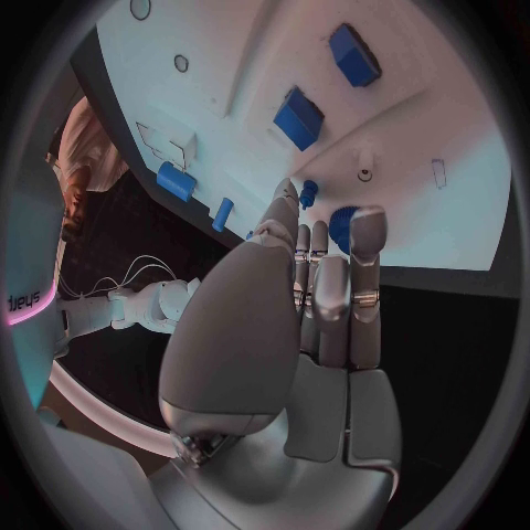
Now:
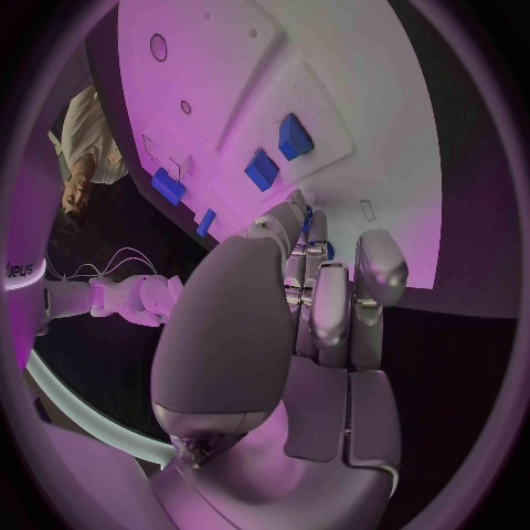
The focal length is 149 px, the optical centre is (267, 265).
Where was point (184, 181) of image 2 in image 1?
[192, 170]
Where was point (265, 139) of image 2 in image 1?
[303, 70]
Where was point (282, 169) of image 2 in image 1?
[328, 116]
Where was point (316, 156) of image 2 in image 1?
[383, 89]
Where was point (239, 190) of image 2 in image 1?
[261, 164]
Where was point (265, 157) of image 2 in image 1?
[303, 99]
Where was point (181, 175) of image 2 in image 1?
[187, 162]
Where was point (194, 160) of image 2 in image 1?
[200, 140]
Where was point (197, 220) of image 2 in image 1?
[212, 214]
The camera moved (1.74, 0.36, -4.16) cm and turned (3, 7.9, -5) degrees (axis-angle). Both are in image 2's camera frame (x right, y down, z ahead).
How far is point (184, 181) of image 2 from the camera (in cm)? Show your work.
In image 1: (192, 170)
Lens distortion: too large to triangulate
Estimated depth: about 21.7 cm
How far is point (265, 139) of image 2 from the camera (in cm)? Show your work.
In image 1: (303, 70)
Lens distortion: too large to triangulate
Estimated depth: about 9.4 cm
